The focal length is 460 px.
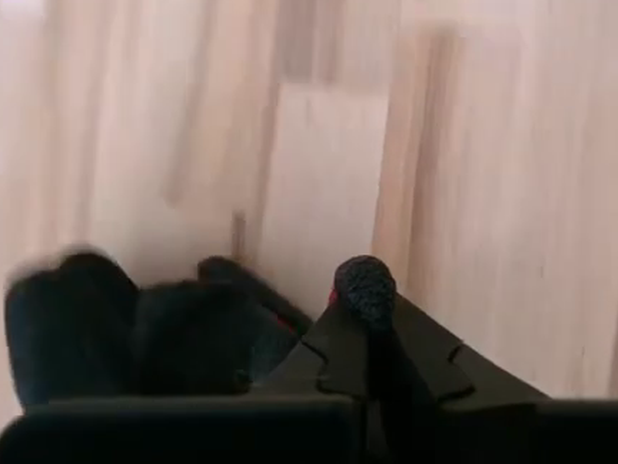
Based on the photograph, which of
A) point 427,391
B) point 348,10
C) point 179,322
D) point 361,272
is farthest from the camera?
point 348,10

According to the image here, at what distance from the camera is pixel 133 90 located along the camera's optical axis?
0.184m

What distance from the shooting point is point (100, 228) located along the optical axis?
0.187m

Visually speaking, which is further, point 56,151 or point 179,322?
point 56,151

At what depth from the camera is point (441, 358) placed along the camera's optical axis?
0.068 metres

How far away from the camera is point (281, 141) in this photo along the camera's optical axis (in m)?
0.178

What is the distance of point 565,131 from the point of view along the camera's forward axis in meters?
0.165

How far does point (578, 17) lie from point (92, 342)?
0.198 m

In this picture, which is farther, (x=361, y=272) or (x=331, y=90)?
(x=331, y=90)

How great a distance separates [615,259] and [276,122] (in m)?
0.136

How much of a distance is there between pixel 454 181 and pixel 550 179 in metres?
0.035

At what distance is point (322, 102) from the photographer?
176 millimetres

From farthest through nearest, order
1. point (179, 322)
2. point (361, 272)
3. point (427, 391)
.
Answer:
point (179, 322)
point (361, 272)
point (427, 391)

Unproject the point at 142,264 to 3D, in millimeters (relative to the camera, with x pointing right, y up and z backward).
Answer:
(-66, -13, -186)

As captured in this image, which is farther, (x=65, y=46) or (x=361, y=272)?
(x=65, y=46)

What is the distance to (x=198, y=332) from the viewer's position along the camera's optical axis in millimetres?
150

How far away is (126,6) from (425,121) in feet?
0.410

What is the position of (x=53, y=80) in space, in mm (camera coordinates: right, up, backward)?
(-102, 60, -188)

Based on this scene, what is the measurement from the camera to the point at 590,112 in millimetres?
164

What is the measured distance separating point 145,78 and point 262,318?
10.5cm

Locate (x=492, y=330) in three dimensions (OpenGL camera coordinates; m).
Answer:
(0.069, -0.037, -0.171)

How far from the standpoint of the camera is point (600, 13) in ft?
0.534

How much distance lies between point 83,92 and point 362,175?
116mm
